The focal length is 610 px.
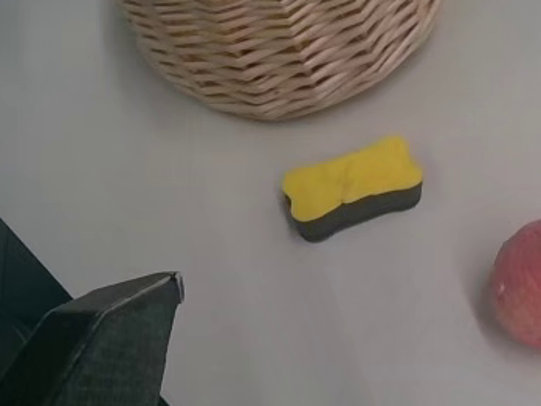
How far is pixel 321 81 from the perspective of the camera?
33.0 cm

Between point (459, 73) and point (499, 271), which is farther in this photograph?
point (459, 73)

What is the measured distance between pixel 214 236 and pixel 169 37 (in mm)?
108

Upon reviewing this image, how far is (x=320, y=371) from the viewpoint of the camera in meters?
0.286

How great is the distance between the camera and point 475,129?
33.5cm

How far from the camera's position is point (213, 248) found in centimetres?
33.9

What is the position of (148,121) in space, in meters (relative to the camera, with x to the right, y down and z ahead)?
(-0.076, -0.051, 0.404)

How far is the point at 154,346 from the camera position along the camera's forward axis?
92 millimetres

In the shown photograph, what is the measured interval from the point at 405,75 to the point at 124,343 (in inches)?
12.35

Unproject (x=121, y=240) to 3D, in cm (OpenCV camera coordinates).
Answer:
(-8.3, 2.2, 35.9)

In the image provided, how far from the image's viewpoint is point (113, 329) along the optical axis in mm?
78

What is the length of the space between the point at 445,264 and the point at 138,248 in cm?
16.9

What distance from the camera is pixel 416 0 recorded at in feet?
1.027

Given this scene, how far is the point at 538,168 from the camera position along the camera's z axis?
0.312 m

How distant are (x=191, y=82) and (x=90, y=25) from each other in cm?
14.8

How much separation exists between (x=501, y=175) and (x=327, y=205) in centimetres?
9.7

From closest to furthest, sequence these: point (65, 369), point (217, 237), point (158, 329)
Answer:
point (65, 369) < point (158, 329) < point (217, 237)

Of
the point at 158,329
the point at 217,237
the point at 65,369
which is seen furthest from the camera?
the point at 217,237

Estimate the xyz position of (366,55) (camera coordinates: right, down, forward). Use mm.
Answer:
(50, -76, 317)

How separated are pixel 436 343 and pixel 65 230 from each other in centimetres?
22.3

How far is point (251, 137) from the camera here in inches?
14.68

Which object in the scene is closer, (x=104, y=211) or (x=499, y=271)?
(x=499, y=271)

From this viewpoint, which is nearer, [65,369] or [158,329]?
[65,369]
